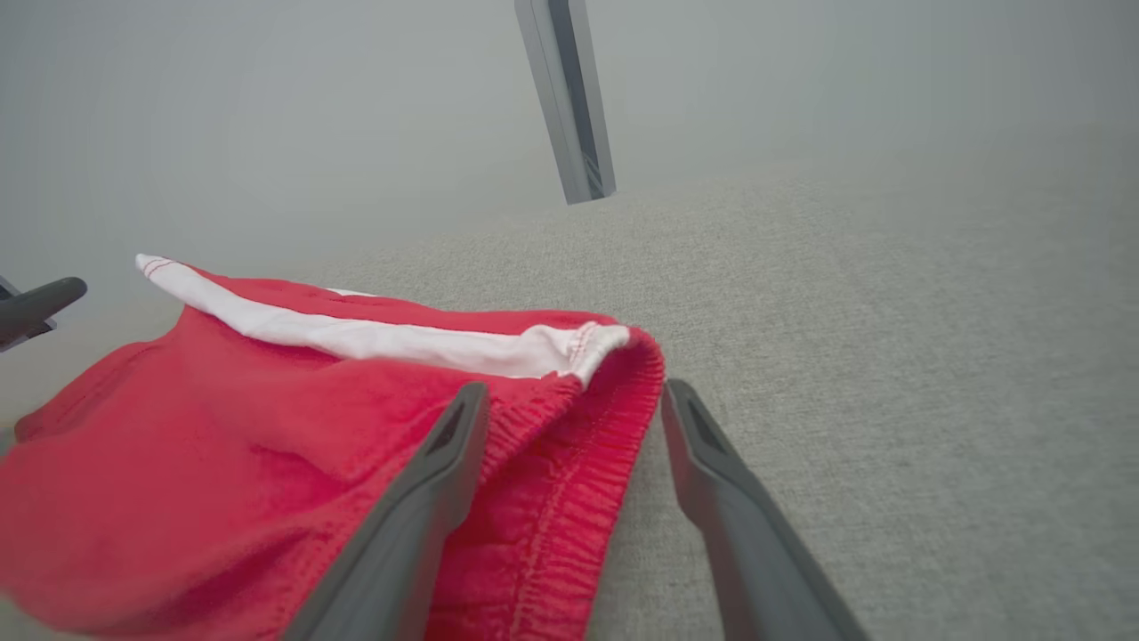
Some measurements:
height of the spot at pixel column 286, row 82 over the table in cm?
9.2cm.

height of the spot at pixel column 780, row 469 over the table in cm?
0.0cm.

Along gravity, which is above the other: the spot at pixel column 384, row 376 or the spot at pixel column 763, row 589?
The spot at pixel column 763, row 589.

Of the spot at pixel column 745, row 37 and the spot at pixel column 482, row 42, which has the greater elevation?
The spot at pixel column 482, row 42.

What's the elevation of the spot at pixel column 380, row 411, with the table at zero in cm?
2.3cm.

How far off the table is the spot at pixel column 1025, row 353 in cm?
0.0cm.

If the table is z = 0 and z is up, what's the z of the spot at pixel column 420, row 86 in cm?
5.3cm.

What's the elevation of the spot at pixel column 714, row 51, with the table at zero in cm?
2.2cm.

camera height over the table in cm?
11.5cm.

